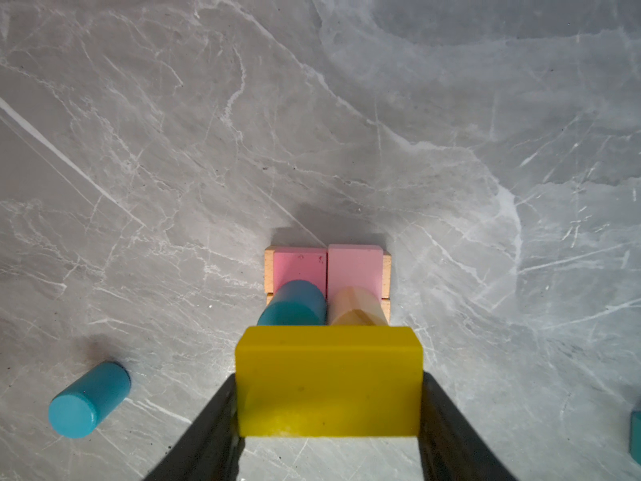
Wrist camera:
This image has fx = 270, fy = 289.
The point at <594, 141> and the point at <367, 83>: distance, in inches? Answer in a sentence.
distance from the point at <594, 141> to the point at <367, 83> is roughly 5.5 inches
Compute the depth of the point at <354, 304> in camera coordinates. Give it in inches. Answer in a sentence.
The distance from the camera to the point at <354, 304> is 4.8 inches.
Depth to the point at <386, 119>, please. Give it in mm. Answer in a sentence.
Looking through the camera, the point at <386, 119> is about 159 millimeters away.
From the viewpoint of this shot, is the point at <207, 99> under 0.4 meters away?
Yes.
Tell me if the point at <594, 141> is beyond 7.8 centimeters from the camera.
Yes.
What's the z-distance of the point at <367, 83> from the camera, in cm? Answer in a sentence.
The point at <367, 83> appears at a camera distance of 15.7 centimeters.
